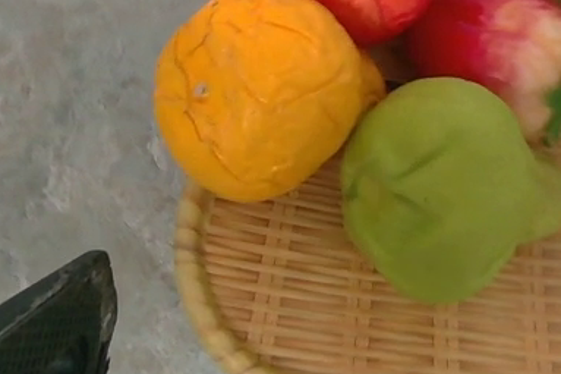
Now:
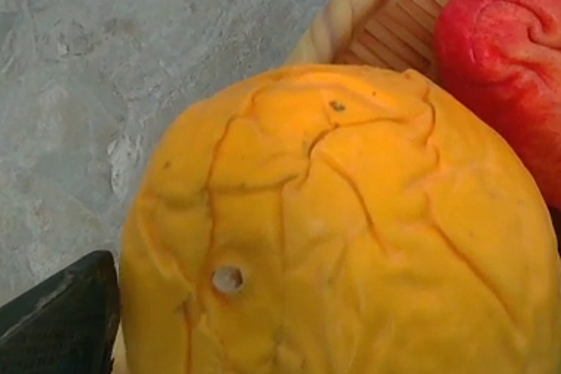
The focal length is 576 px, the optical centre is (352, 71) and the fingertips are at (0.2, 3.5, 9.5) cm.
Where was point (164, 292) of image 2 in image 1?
[176, 109]
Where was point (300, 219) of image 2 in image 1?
[217, 49]
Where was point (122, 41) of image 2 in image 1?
[133, 89]
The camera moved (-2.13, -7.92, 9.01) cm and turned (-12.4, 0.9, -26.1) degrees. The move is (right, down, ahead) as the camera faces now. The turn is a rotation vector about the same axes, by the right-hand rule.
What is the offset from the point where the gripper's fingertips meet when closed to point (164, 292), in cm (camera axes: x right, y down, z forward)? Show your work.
Same point in image 1: (176, 109)
Lens distortion: small
With the camera's turn undone = (176, 109) rotated by (12.4, -0.9, 26.1) degrees = (192, -99)
Disparity in y = -99 - 292 = -391 px
Pixels from centre = -99 - 71 = -170 px
Depth = (focal length * move down - pixels from centre * move ahead) / disparity = (576 * (-7.92) - (-170) * 9.01) / (-391) = (-4561.92 - (-1531.7)) / (-391) = -3030.22 / (-391) = 7.7 cm
Right of the camera = (x - centre x) * depth / focal length = (164 - 352) * 7.7 / 576 = -2.5 cm
Down from the camera = (y - centre y) * depth / focal length = (292 - 71) * 7.7 / 576 = 3.0 cm
From the fingertips = (right, down, depth) - fingertips = (-2.5, 3.0, 7.7) - (0.2, 3.5, 9.5) = (-2.7, -0.5, -1.8) cm
Is that point where the fingertips would close? maybe
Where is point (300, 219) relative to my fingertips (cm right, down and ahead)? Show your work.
Same point in image 1: (217, 49)
Lens distortion: small
With the camera's turn undone = (217, 49) rotated by (12.4, -0.9, 26.1) degrees = (255, -138)
Disparity in y = -138 - 219 = -357 px
Pixels from centre = -138 - 71 = -209 px
Depth = (focal length * move down - pixels from centre * move ahead) / disparity = (576 * (-7.92) - (-209) * 9.01) / (-357) = (-4561.92 - (-1883.09)) / (-357) = -2678.83 / (-357) = 7.5 cm
Right of the camera = (x - centre x) * depth / focal length = (300 - 352) * 7.5 / 576 = -0.7 cm
Down from the camera = (y - centre y) * depth / focal length = (219 - 71) * 7.5 / 576 = 1.9 cm
From the fingertips = (right, down, depth) - fingertips = (-0.7, 1.9, 7.5) - (0.2, 3.5, 9.5) = (-0.9, -1.6, -2.0) cm
Is that point where the fingertips would close? no
